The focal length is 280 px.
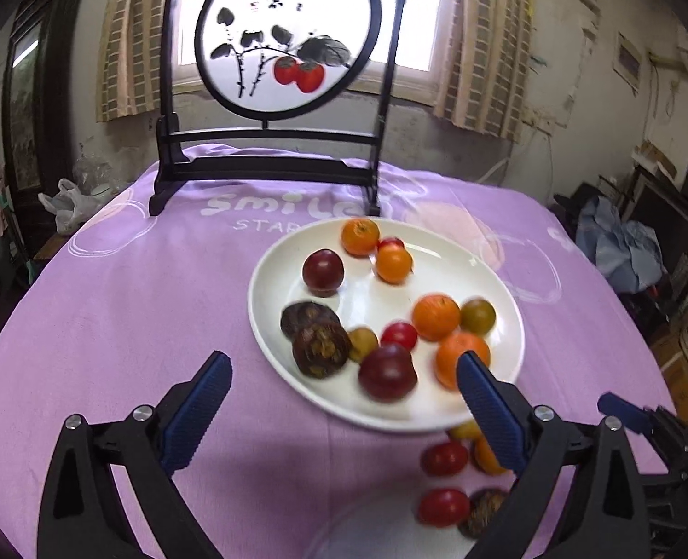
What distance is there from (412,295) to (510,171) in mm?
1051

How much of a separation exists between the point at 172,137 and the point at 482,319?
0.49 metres

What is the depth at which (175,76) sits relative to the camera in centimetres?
74.8

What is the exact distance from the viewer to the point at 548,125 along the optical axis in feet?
2.79

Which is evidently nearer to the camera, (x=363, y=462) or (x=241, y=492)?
(x=241, y=492)

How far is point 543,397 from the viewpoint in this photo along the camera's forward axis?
0.21 m

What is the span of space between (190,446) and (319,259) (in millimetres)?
196

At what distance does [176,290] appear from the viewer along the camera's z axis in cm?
25.3

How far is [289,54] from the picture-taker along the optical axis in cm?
28.6

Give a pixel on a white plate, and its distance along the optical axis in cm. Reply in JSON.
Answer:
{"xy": [495, 287], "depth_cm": 27.9}

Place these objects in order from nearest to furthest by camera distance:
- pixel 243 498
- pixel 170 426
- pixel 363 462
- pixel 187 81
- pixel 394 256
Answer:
1. pixel 170 426
2. pixel 243 498
3. pixel 363 462
4. pixel 394 256
5. pixel 187 81

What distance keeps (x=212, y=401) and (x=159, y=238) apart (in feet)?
0.99

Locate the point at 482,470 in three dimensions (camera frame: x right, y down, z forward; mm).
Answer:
(104, 144, 158)

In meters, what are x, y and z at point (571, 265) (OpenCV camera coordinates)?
(0.390, -0.023, 0.370)

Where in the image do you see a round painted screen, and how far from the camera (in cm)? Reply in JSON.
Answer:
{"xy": [283, 43], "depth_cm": 27.6}

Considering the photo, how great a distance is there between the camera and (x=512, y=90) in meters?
0.66

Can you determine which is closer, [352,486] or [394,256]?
[352,486]

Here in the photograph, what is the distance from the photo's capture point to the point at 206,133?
35.9cm

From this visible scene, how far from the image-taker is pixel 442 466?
147 millimetres
